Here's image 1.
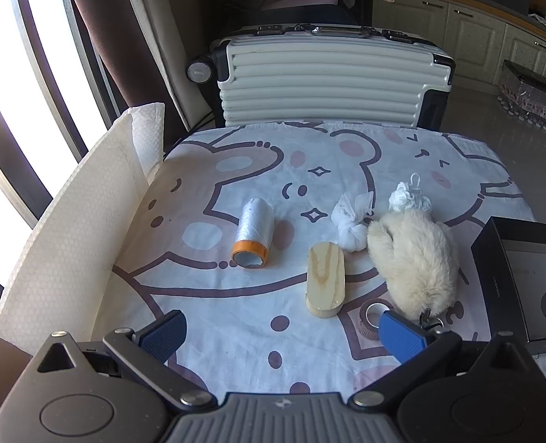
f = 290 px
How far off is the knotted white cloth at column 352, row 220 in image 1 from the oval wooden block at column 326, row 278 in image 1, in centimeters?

9.0 cm

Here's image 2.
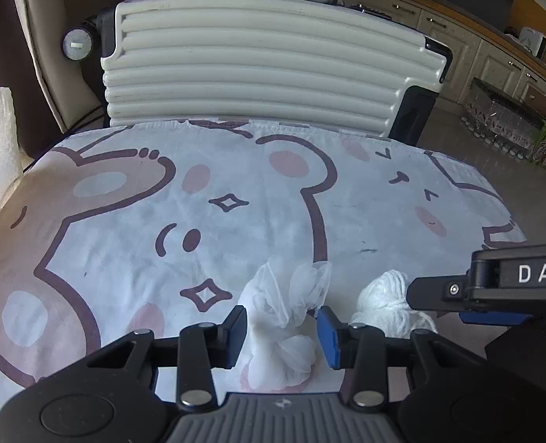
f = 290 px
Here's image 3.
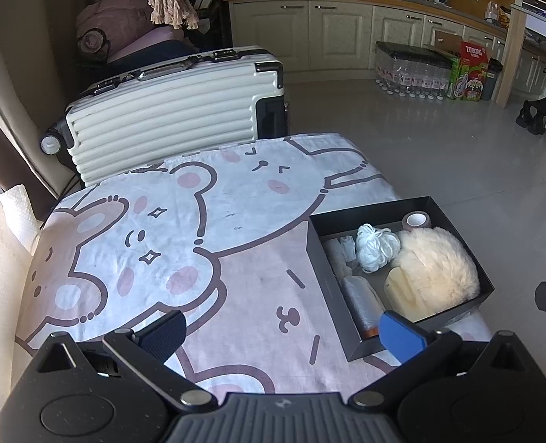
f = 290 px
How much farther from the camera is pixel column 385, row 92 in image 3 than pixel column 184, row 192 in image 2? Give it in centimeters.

104.2 cm

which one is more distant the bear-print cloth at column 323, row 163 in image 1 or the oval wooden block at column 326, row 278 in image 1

the bear-print cloth

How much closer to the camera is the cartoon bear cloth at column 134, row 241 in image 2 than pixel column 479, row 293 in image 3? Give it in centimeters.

5.6 cm

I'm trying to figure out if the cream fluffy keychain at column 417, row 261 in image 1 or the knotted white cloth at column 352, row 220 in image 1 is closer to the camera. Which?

the cream fluffy keychain

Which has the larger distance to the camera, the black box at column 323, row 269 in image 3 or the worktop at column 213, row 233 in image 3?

the worktop

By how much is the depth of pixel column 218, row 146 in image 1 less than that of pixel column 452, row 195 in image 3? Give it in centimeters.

19.6 cm

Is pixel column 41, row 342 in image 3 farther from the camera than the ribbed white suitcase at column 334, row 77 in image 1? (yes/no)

no

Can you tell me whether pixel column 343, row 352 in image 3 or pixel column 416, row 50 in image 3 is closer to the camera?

pixel column 343, row 352 in image 3

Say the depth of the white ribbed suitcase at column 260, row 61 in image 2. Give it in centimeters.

32.7 cm

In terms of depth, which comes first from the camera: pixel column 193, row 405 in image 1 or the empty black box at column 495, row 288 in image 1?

pixel column 193, row 405 in image 1

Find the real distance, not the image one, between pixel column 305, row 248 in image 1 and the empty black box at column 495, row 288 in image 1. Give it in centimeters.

26.1 cm

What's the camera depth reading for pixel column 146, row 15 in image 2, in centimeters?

26.3 cm

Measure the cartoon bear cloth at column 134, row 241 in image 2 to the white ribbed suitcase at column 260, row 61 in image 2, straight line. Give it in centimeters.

25.7 cm

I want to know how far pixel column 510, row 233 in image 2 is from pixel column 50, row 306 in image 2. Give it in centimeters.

53.0 cm

